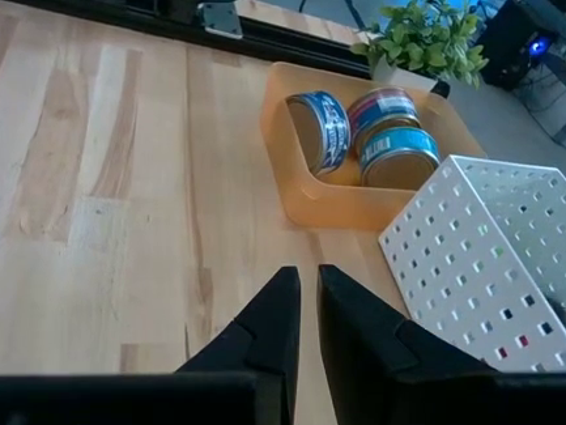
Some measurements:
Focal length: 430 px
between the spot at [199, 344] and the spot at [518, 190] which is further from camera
the spot at [518, 190]
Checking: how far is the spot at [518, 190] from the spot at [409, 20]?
259 mm
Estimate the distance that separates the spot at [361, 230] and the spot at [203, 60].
298 mm
